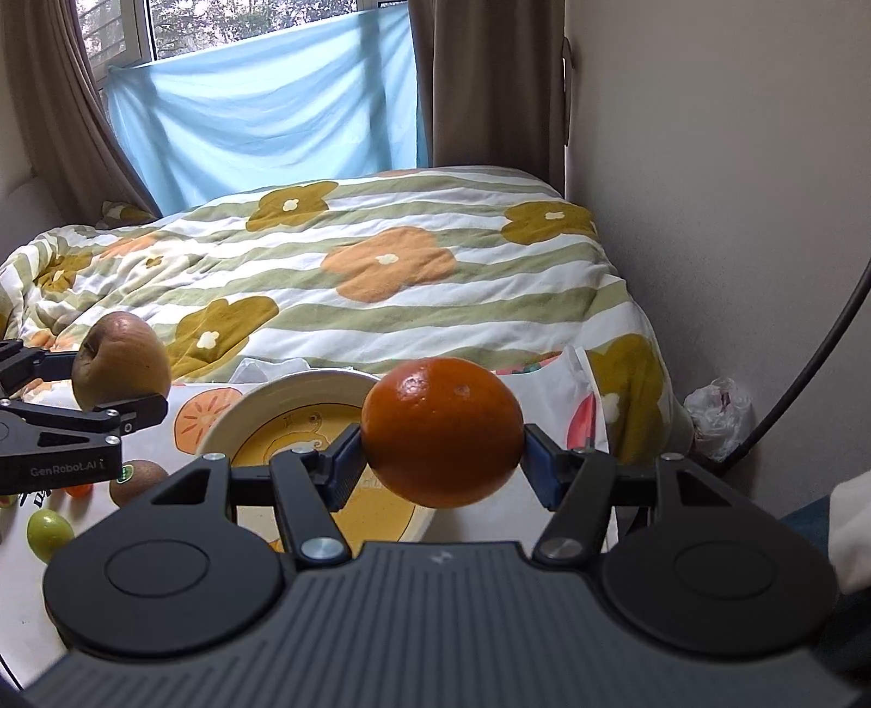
In a depth map from this camera where larger values mean farther, would the kiwi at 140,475 have a larger value than the orange at 440,423?
Answer:
Yes
Facing the same way as the lens, would the kiwi be off to your right or left?
Answer:
Left
If the kiwi and the orange at 440,423 got mixed up and traded places, where would the kiwi sit relative to the orange at 440,423 afterward, left or right?
Answer:
Right
Would the orange at 440,423 need a longer hook than the kiwi to pull it in to the camera?
Answer:
No
